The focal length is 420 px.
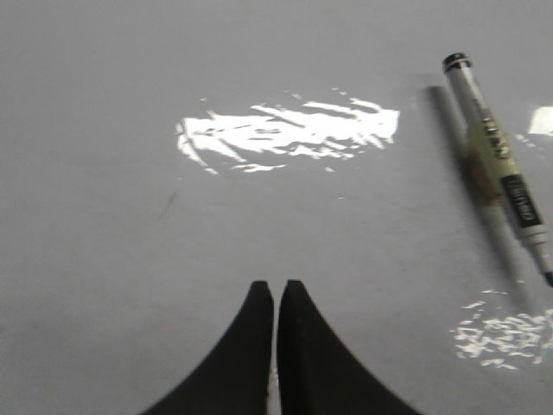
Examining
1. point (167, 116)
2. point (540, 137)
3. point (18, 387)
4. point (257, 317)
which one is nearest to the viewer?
point (257, 317)

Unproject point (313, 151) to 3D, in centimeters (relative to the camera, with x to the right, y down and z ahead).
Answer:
(2.0, -2.1, 23.6)

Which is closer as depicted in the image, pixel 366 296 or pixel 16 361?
pixel 16 361

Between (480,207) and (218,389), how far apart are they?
215 millimetres

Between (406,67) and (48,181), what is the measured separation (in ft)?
0.697

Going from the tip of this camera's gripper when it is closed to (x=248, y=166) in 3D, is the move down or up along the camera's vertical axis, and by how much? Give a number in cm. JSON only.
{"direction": "up", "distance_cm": 4.6}

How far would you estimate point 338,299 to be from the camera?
208 millimetres

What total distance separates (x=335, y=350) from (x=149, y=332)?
0.130 metres

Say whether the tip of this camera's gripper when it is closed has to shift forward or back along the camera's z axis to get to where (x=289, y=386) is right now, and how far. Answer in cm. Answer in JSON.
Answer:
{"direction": "back", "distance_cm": 3.2}

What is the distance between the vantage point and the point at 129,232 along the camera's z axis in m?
0.201

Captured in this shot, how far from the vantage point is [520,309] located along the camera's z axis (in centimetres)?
22.2

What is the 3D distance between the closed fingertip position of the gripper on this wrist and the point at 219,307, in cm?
8.7

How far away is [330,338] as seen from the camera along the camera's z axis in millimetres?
85

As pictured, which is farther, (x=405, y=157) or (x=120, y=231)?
(x=405, y=157)

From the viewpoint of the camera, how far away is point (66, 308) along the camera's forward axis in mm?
184

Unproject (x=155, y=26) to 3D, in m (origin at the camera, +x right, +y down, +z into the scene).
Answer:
(-0.070, -0.094, 0.246)

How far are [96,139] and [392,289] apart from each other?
0.547ft

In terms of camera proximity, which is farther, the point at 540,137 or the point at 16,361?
the point at 540,137

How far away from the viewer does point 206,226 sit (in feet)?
0.688

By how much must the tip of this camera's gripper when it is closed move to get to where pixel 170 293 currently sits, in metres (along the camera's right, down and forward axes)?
(-0.048, 0.014, 0.078)

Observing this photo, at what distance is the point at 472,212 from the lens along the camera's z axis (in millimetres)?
240

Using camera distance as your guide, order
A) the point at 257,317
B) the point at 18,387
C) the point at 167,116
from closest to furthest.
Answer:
the point at 257,317
the point at 18,387
the point at 167,116

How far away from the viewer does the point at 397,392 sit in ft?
0.642

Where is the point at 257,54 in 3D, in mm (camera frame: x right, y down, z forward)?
(-11, -79, 251)

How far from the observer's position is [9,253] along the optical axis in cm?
18.8

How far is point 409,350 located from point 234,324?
14.4 cm
